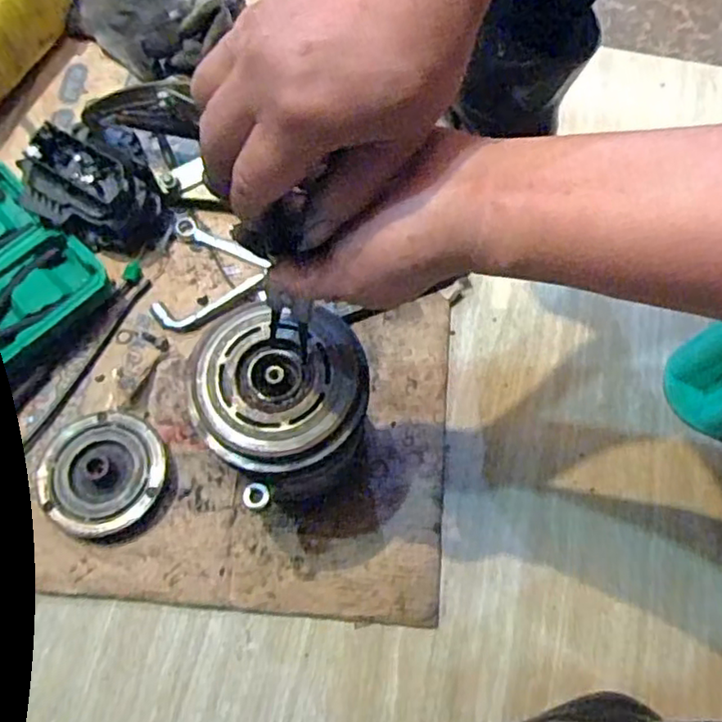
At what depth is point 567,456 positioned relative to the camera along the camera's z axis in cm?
56.1

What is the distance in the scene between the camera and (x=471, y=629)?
514 mm

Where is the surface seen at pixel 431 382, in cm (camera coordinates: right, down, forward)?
(6.4, 2.0, 58.3)

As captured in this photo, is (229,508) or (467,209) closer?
(467,209)

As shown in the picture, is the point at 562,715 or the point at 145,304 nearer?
the point at 562,715

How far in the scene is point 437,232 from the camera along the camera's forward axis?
27.2cm

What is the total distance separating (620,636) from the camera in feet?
1.675

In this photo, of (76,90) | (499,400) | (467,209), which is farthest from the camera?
(76,90)

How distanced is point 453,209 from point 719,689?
0.453 meters

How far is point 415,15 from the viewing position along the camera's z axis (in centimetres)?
22.7

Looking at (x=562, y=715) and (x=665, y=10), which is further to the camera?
(x=665, y=10)

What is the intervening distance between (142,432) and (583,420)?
0.384 metres

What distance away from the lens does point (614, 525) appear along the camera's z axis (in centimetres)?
54.0

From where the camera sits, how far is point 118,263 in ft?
2.040

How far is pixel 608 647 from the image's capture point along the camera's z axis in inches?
20.03

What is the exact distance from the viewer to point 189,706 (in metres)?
0.506

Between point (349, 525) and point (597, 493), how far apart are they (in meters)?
0.213

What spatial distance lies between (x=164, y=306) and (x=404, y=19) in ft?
1.406

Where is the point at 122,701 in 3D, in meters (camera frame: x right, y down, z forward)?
(-0.187, 0.266, 0.506)

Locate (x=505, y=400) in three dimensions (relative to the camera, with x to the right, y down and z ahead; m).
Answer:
(0.130, 0.036, 0.581)

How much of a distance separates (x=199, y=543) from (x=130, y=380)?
16.1 cm

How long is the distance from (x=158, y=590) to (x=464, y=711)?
260mm

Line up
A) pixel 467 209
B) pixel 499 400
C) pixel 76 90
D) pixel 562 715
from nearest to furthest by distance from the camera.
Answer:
1. pixel 467 209
2. pixel 562 715
3. pixel 499 400
4. pixel 76 90
